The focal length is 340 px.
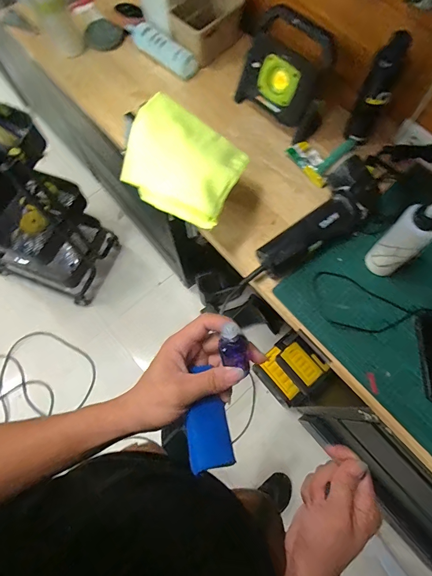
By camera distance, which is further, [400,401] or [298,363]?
[298,363]

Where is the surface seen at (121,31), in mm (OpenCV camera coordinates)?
(-241, -656, 878)

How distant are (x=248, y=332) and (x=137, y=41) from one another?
3.386 feet

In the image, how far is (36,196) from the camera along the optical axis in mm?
1255

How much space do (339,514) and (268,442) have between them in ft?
3.47

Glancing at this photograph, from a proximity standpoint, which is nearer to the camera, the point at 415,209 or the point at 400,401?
the point at 415,209

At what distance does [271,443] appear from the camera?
52.17 inches

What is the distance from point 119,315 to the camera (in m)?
1.59

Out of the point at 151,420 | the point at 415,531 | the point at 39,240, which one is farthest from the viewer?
the point at 39,240

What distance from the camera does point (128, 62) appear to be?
0.86 metres

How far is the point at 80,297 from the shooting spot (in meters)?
1.53

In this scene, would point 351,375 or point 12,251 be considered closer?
point 351,375

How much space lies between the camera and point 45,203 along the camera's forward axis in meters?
1.27

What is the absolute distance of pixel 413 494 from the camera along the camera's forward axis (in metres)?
1.01

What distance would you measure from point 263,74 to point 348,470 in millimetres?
714

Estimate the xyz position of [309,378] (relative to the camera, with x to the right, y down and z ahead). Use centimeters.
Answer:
(31.8, 30.7, 116.0)

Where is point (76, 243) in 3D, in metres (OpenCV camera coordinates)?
(-0.573, -0.181, 1.424)

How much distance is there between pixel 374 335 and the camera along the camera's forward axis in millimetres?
633

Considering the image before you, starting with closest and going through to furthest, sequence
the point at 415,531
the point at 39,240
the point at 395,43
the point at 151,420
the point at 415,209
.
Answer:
the point at 151,420 → the point at 415,209 → the point at 395,43 → the point at 415,531 → the point at 39,240

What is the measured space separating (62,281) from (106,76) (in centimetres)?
88.8

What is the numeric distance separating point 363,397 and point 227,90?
746mm

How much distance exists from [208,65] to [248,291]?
0.88m

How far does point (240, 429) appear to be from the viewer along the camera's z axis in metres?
1.37
